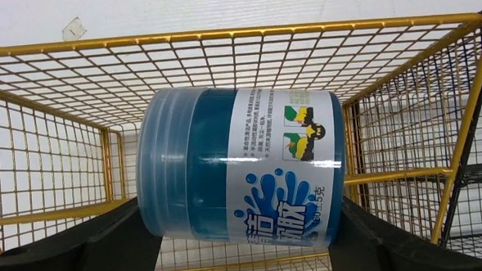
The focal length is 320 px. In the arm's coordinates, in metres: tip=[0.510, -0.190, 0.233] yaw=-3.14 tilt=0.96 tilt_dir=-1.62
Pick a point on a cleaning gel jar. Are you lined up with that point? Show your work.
Cleaning gel jar: at (241, 176)
Going straight down, the gripper lands at: (244, 195)
Error right in the image: about -0.002 m
Error up in the image: about 0.008 m
Image right, in the arm's axes = (cos(yaw), sin(yaw)) = (cos(-3.14), sin(-3.14)) = (-1.000, -0.002)
Image up, in the arm's axes = (-sin(yaw), cos(yaw)) = (0.002, -1.000)
Move = error right * image right + error up * image up = -0.002 * (-1.000, -0.002) + 0.008 * (0.002, -1.000) = (0.002, -0.008) m
New position = tip + move = (0.510, -0.190) + (0.002, -0.008) = (0.512, -0.198) m
Distance to move = sqrt(0.002^2 + (-0.008)^2) = 0.008 m
Lined up (within 0.02 m)? 0.008 < 0.02, so yes
